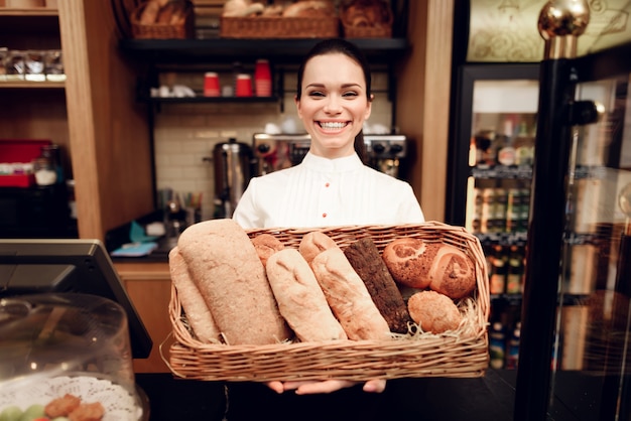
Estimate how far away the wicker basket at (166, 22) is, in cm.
242.4
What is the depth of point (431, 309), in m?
0.867
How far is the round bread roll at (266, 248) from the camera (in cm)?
100.0
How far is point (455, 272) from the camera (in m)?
0.919
